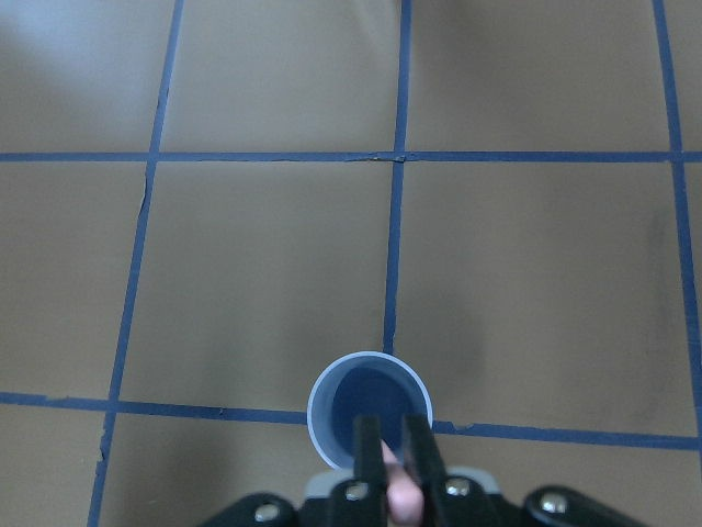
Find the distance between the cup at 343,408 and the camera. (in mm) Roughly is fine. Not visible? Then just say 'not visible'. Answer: ~397 millimetres
